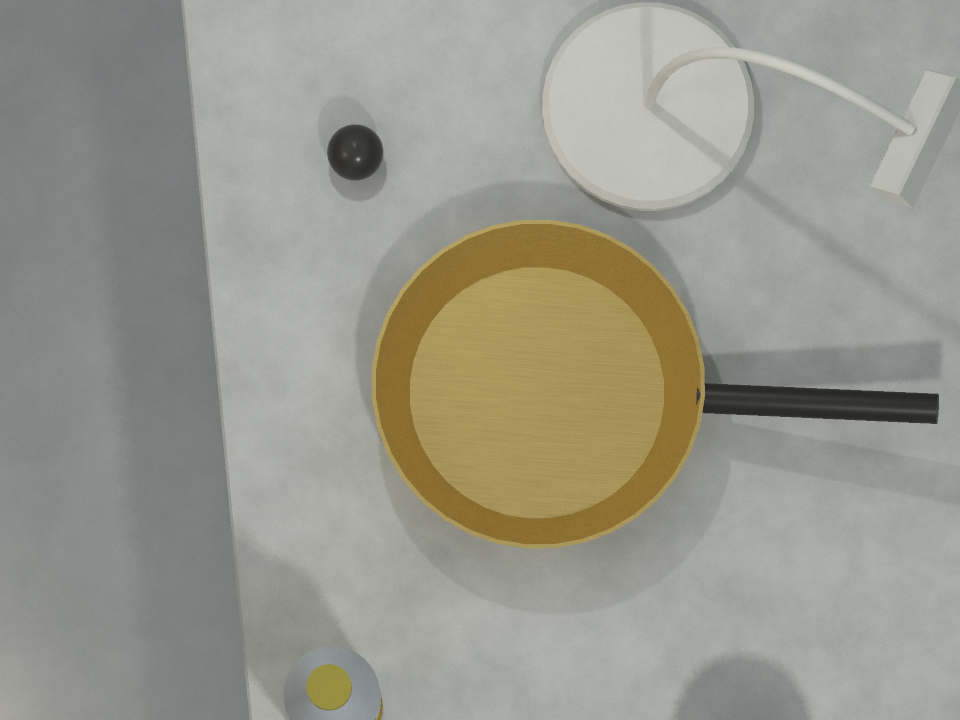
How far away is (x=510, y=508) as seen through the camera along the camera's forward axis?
2758 mm

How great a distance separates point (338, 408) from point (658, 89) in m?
0.329

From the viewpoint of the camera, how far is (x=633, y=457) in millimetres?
2765

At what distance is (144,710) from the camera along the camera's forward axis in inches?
141.90

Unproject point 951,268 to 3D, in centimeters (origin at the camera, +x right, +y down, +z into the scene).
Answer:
(34.6, -6.7, 279.5)

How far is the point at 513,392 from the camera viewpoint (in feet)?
9.095

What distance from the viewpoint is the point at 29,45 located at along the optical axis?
12.184 ft

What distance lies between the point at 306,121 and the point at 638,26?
0.836ft

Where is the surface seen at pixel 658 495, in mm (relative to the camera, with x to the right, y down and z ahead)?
(128, 97, 2719)

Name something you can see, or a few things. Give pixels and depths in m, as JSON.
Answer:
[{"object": "pan", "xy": [559, 385], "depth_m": 2.773}]

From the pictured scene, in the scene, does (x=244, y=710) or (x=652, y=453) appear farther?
(x=244, y=710)

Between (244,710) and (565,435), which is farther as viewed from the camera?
(244,710)

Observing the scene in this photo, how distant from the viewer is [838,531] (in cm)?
276.1

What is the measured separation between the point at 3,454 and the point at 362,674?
3.725 feet

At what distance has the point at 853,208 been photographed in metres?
2.802

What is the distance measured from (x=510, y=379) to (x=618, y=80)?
23.5 cm

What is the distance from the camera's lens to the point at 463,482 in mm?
2761

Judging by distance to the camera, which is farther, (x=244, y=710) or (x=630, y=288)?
(x=244, y=710)
